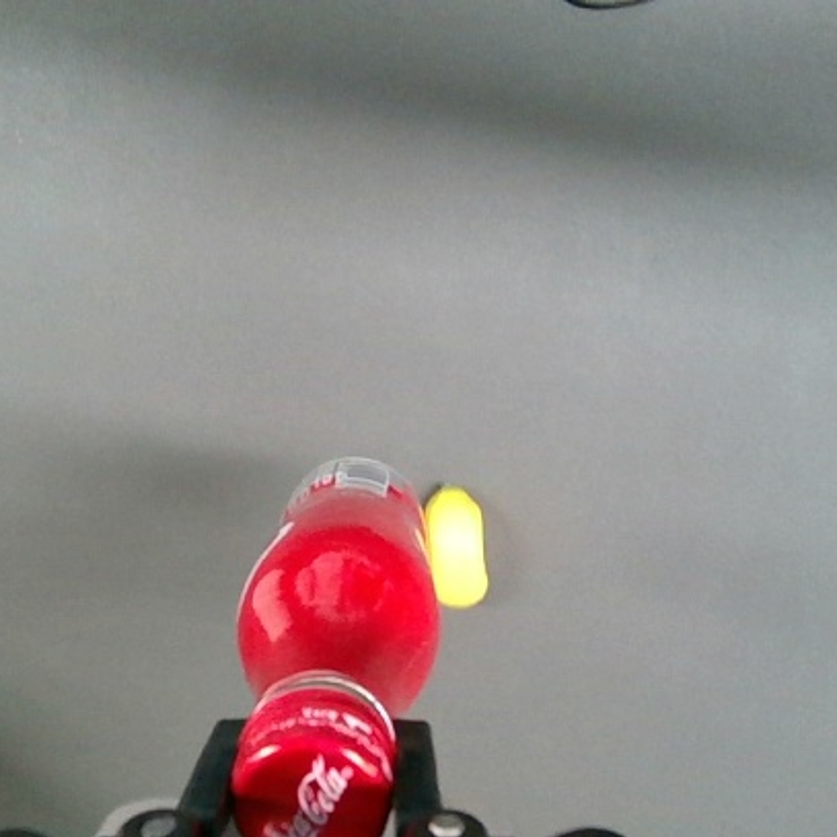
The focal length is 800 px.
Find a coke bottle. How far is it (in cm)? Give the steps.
Pixel: (340, 605)
Edges: (244, 662), (431, 667)
Span in the image = √((431 − 244)² + (667 − 662)²) = 187 px
True span ≈ 4.3 cm
Distance = focal length × true span ÷ span in the image = 800 × 4.3 ÷ 187 = 18.4 cm
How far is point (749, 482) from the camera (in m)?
0.569
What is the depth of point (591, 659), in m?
0.611
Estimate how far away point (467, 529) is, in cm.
54.4
